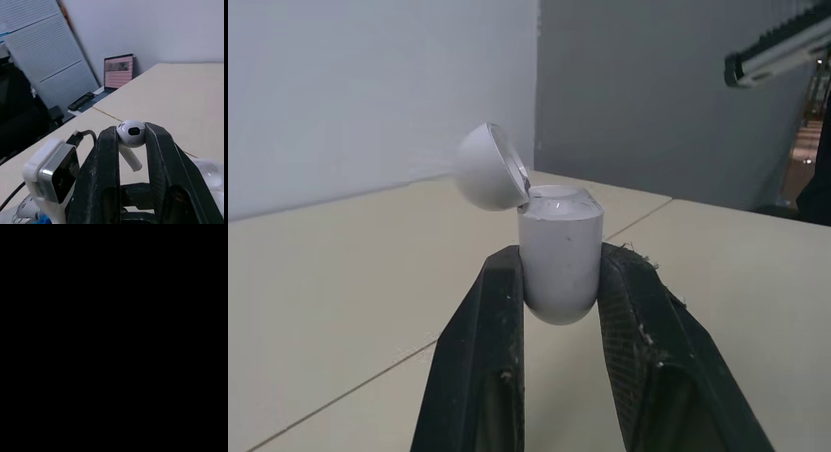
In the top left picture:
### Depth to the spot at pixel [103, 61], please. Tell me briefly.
Approximately 1.127 m.

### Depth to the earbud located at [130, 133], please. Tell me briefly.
Approximately 0.099 m.

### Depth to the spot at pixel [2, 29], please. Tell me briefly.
Approximately 1.176 m.

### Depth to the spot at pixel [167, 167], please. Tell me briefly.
Approximately 0.065 m.

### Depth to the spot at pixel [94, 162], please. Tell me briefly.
Approximately 0.069 m.

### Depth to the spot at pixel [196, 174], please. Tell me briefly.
Approximately 0.063 m.

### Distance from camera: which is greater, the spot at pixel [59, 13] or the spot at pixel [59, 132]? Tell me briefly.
Farther: the spot at pixel [59, 13]

